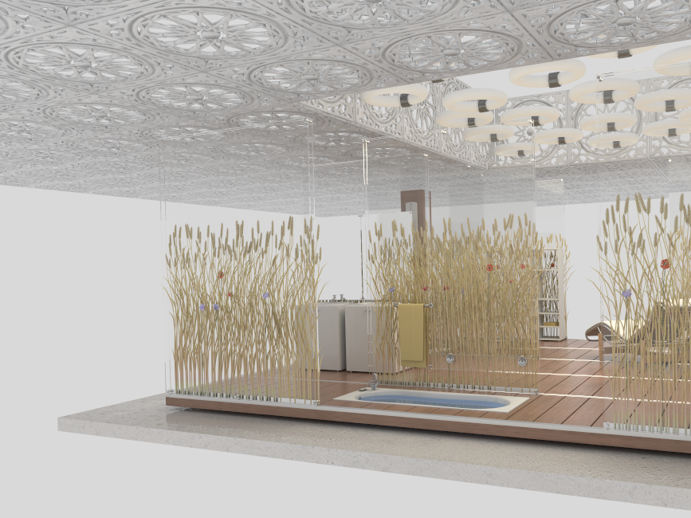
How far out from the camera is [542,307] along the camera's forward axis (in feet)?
37.7

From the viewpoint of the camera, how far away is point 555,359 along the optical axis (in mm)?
8977

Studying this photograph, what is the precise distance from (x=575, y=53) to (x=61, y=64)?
3818 millimetres

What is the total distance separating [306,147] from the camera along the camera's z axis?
252 inches

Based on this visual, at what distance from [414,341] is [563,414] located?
1865 millimetres

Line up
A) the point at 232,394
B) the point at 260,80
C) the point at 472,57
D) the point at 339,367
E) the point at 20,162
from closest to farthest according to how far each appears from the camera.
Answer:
the point at 472,57
the point at 260,80
the point at 232,394
the point at 339,367
the point at 20,162

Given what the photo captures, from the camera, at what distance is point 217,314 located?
6912mm

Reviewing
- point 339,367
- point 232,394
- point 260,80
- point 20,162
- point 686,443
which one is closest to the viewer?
point 686,443

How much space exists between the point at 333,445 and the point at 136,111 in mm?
3702

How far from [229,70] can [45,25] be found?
4.70 feet

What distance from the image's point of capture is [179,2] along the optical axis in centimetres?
414

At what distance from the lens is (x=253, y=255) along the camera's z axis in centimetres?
669

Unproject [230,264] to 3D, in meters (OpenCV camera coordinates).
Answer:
(-1.10, 0.05, 6.83)

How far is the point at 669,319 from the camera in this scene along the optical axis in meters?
4.91

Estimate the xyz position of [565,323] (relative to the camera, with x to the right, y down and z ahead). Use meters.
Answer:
(3.57, 1.05, 11.36)

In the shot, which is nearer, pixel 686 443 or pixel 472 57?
pixel 686 443

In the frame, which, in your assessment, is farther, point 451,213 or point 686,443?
point 451,213

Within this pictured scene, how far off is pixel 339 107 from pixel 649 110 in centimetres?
334

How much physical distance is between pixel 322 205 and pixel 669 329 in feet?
17.0

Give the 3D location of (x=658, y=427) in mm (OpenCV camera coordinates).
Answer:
(2226, 1198, 4937)

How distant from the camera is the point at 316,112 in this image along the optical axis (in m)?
7.07

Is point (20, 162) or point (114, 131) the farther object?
point (20, 162)

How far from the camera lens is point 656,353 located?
4946mm
